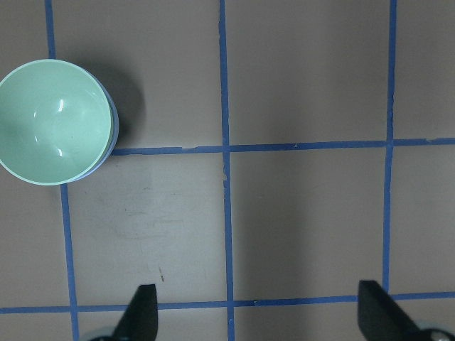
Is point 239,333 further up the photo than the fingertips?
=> no
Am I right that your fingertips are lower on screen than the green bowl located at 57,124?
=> yes
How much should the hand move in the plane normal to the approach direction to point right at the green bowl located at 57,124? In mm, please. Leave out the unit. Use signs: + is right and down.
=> (-258, -89)
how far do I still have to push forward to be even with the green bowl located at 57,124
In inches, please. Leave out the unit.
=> 12.5
